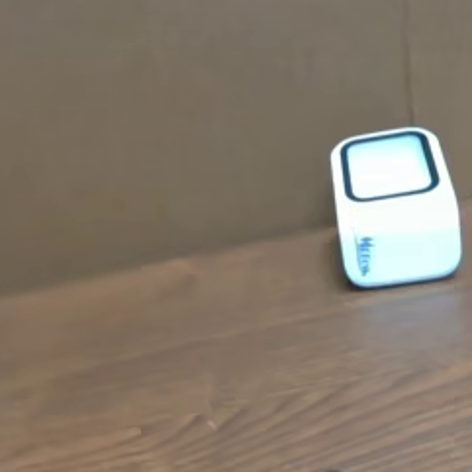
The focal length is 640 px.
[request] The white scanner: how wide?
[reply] 8.9 centimetres
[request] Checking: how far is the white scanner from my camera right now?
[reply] 47.9 centimetres
